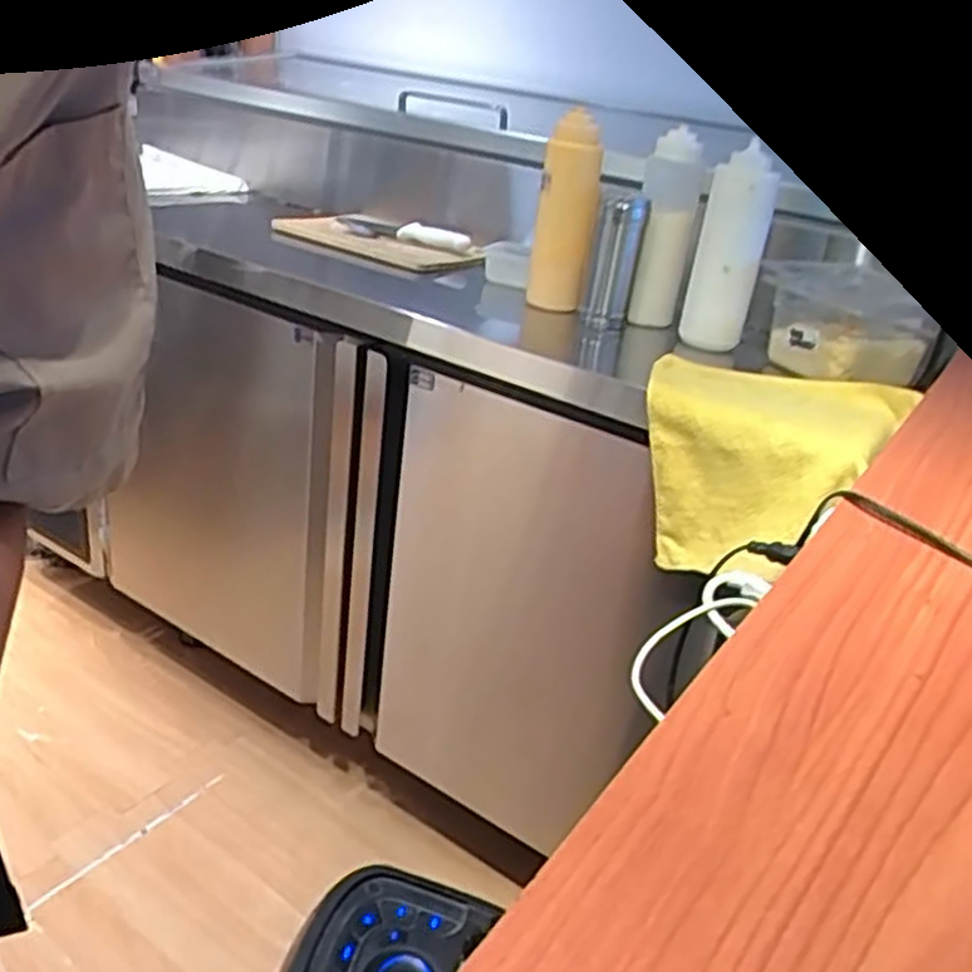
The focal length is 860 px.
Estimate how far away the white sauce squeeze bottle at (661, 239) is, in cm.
105.7
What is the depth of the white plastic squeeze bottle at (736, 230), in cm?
100.3
